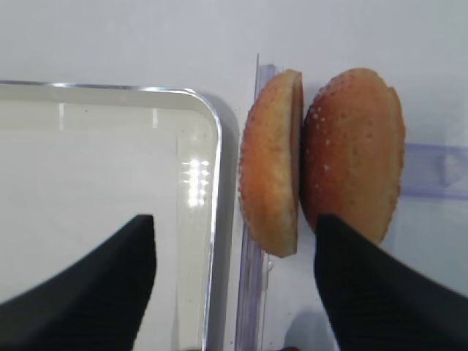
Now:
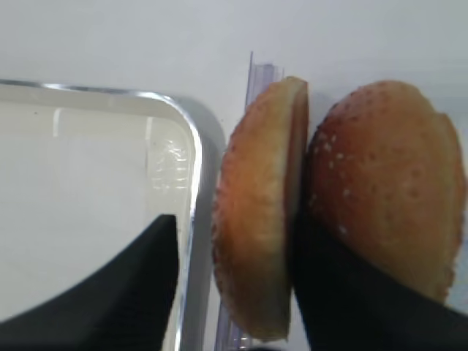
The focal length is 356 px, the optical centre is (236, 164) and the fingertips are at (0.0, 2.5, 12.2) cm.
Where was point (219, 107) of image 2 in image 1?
[233, 100]
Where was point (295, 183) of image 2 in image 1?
[296, 142]
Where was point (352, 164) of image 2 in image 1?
[331, 123]
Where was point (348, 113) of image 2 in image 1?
[328, 91]
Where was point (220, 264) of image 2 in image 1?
[247, 199]
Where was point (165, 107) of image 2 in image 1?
[191, 100]
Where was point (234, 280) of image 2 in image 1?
[257, 207]
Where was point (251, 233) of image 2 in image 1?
[269, 171]
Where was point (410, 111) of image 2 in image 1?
[368, 85]
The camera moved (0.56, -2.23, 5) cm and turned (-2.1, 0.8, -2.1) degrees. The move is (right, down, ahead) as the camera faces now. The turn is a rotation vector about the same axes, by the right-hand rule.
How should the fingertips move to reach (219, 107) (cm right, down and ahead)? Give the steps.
Match in image 1: (233, 100)
Lens distortion: small
Corrected for the turn = (233, 100) rotated by (2.1, -0.8, 2.1) degrees = (231, 86)
Parallax in y = 86 - 107 = -21 px
Pixels from centre = 86 - 164 = -78 px
Depth = (focal length * move down - pixels from centre * move ahead) / parallax = (356 * (-2.23) - (-78) * 5) / (-21) = (-793.88 - (-390)) / (-21) = -403.88 / (-21) = 19.2 cm
Right of the camera = (x - centre x) * depth / focal length = (219 - 236) * 19.2 / 356 = -0.9 cm
Down from the camera = (y - centre y) * depth / focal length = (107 - 164) * 19.2 / 356 = -3.1 cm
From the fingertips = (right, down, depth) - fingertips = (-0.9, -3.1, 19.2) - (0.0, 2.5, 12.2) = (-0.9, -5.6, 7.0) cm
Would closing now pinch that exact spot? no
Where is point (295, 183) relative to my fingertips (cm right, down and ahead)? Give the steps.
Match in image 1: (296, 142)
Lens distortion: small
Corrected for the turn = (296, 142) rotated by (2.1, -0.8, 2.1) degrees = (292, 131)
Parallax in y = 131 - 183 = -52 px
Pixels from centre = 131 - 164 = -33 px
Depth = (focal length * move down - pixels from centre * move ahead) / parallax = (356 * (-2.23) - (-33) * 5) / (-52) = (-793.88 - (-165)) / (-52) = -628.88 / (-52) = 12.1 cm
Right of the camera = (x - centre x) * depth / focal length = (295 - 236) * 12.1 / 356 = 2.0 cm
Down from the camera = (y - centre y) * depth / focal length = (183 - 164) * 12.1 / 356 = 0.6 cm
From the fingertips = (right, down, depth) - fingertips = (2.0, 0.6, 12.1) - (0.0, 2.5, 12.2) = (2.0, -1.9, -0.1) cm
Would closing now pinch that exact spot? no
